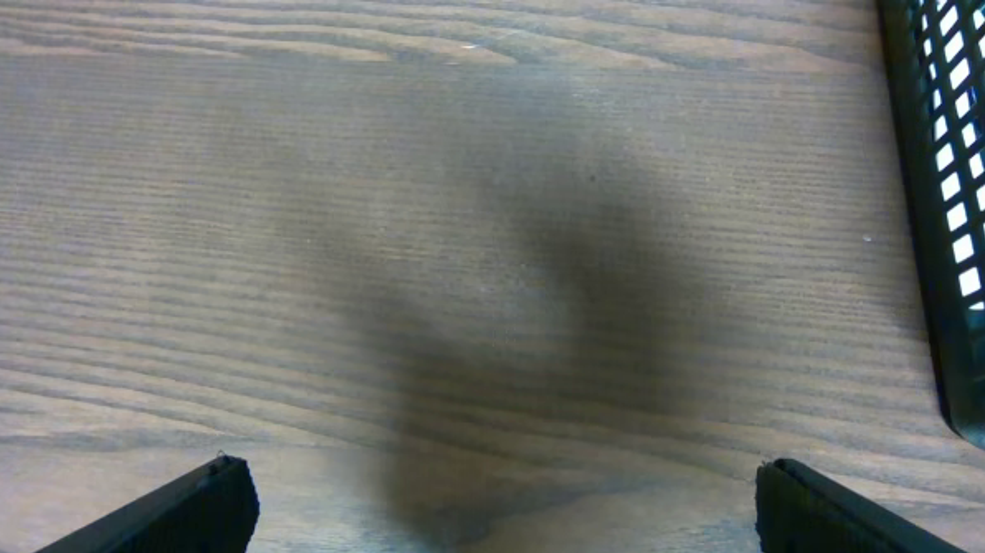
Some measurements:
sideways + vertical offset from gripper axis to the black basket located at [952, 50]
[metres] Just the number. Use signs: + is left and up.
-0.165, 0.068
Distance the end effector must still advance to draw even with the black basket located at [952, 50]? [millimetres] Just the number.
142
